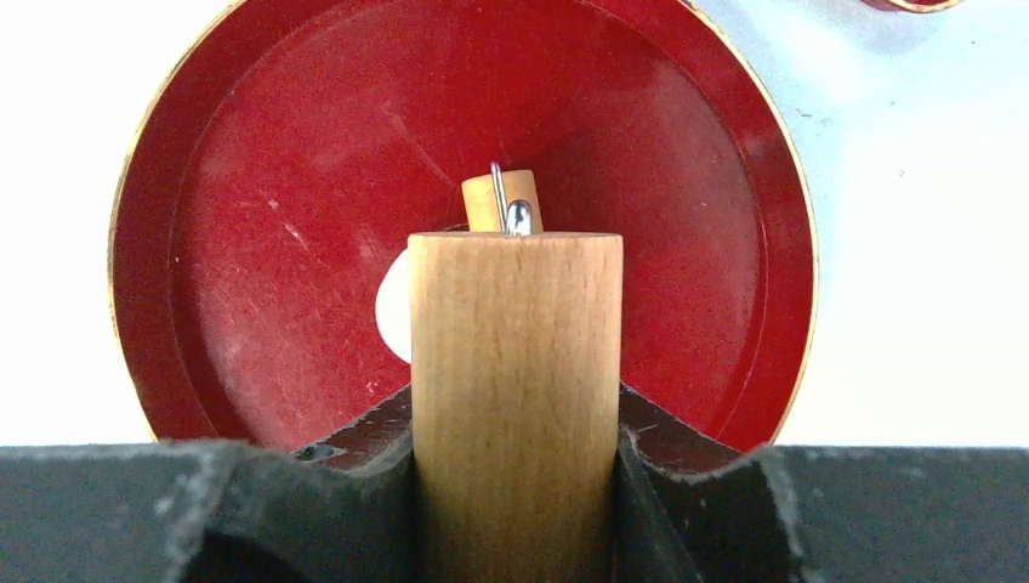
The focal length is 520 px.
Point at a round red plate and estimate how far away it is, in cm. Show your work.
Location: (337, 106)
Endpoints: (114, 224), (811, 224)
Span in pixels = 811 - 114 = 697 px
Real span: about 29.4 cm
Depth = focal length * real span / span in pixels = 520 * 29.4 / 697 = 21.9 cm
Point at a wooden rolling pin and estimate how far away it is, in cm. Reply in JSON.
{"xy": [516, 296], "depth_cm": 7.8}
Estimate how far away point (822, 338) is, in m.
0.262
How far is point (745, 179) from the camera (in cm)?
24.5
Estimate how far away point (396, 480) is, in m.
0.069
